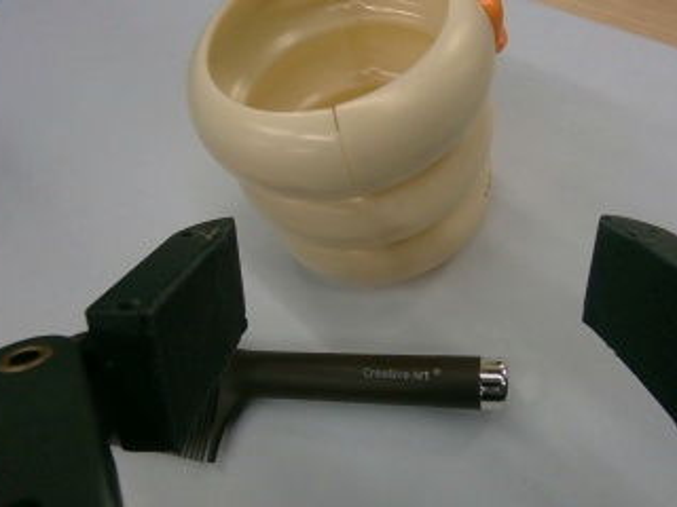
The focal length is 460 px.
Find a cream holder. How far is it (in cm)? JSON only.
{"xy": [341, 110], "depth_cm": 12.4}
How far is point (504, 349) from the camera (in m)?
0.184
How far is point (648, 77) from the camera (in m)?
0.235
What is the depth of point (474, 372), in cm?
16.3
